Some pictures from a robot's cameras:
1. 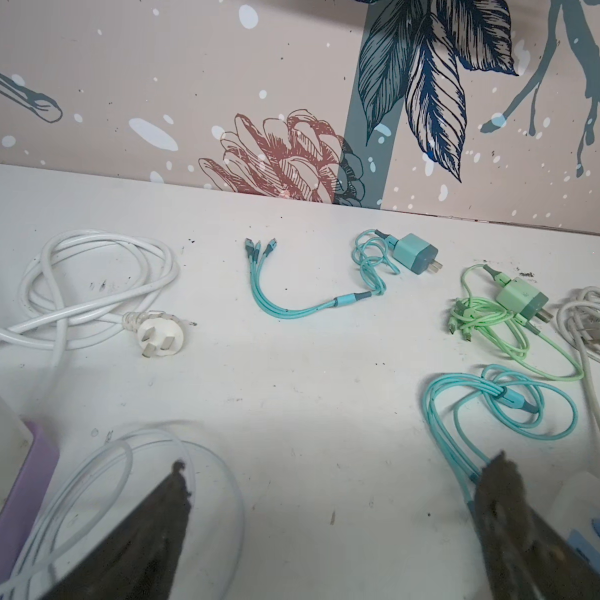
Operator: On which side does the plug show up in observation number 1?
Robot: left
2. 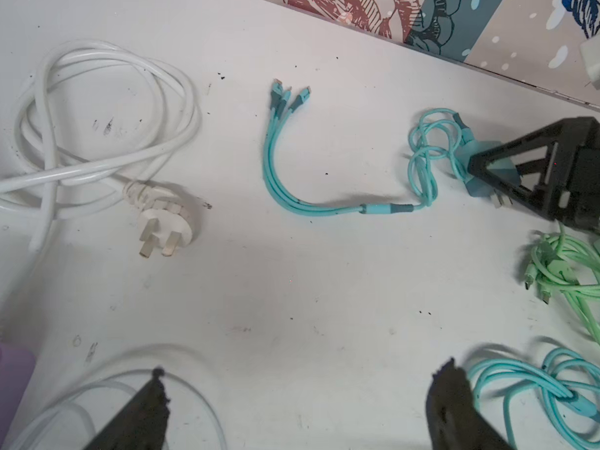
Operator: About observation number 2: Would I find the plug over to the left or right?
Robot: left
